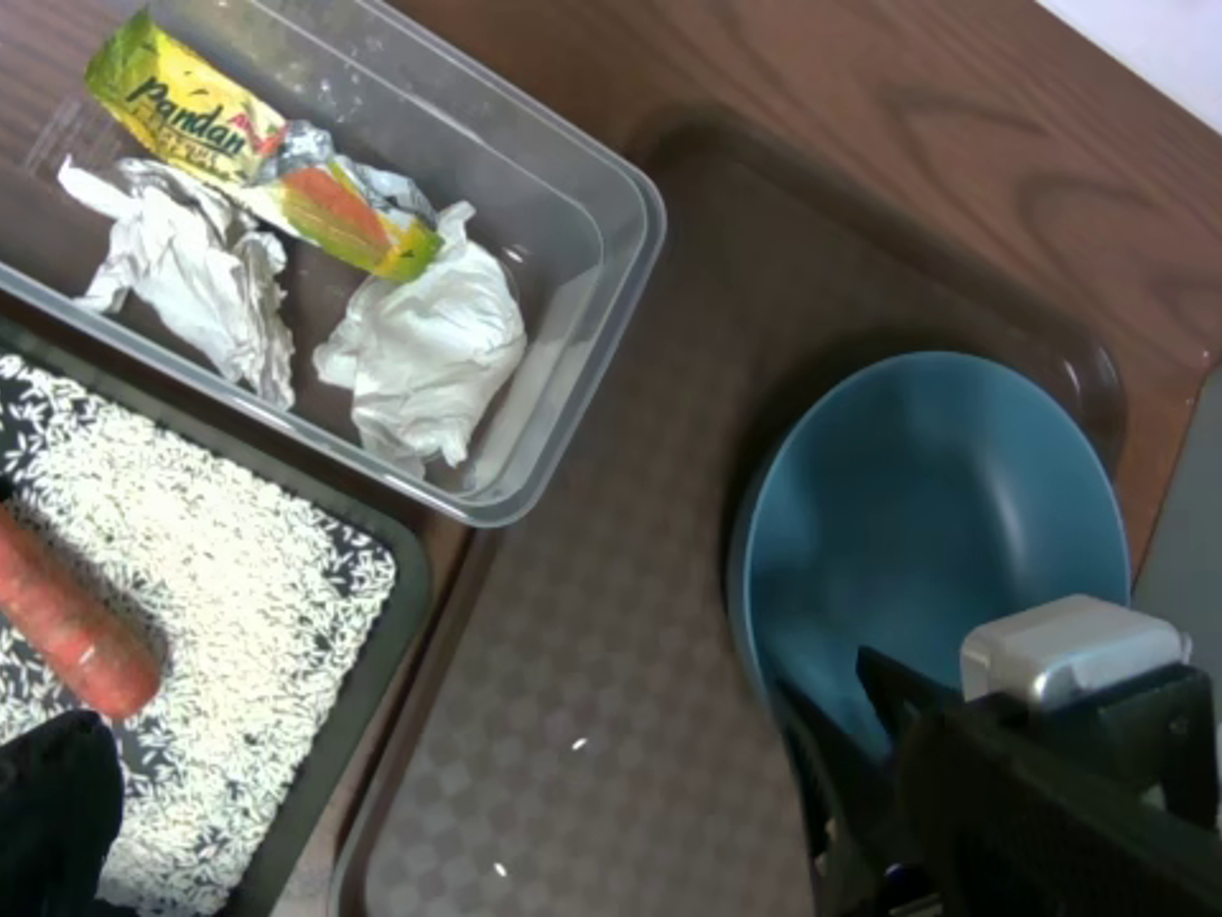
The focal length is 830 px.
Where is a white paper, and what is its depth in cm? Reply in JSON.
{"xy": [194, 255], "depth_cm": 29.4}
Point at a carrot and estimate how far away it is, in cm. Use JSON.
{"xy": [98, 653], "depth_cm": 29.3}
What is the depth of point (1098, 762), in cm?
17.7
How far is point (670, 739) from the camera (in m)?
0.372
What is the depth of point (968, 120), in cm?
43.7
